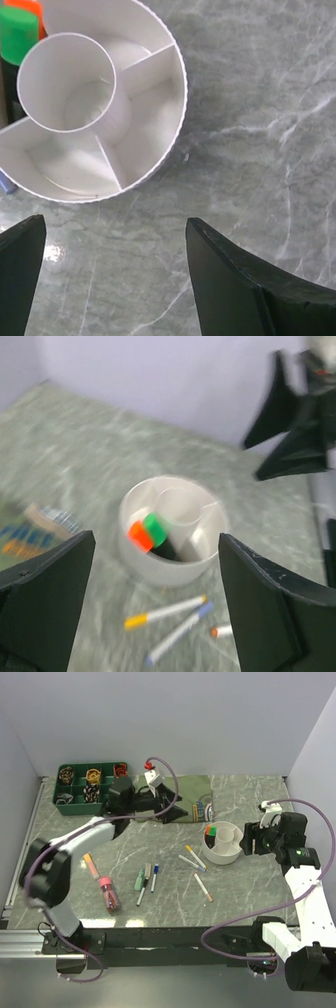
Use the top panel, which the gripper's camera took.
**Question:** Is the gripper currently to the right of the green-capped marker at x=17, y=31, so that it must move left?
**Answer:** yes

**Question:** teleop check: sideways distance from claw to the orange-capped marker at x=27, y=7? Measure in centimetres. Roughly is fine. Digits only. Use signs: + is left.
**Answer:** +6

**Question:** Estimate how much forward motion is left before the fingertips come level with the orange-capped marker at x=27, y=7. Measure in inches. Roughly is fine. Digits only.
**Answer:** 6

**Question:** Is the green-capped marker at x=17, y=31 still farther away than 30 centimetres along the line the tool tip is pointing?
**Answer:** no

